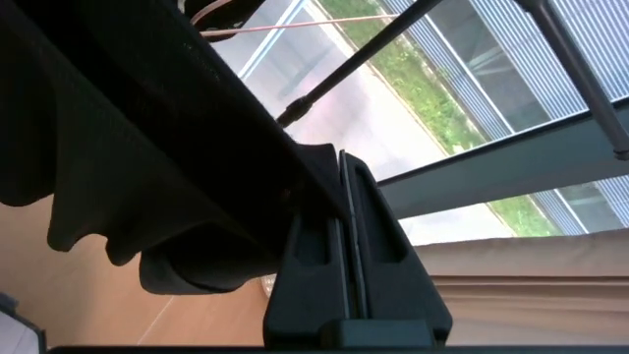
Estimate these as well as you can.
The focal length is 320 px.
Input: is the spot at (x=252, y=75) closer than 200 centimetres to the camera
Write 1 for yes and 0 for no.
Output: 1
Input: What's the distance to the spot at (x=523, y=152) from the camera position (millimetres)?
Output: 696
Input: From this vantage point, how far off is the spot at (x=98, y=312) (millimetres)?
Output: 956
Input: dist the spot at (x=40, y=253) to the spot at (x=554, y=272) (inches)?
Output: 55
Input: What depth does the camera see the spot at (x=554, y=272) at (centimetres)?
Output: 78
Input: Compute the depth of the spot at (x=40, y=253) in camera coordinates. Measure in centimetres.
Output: 91
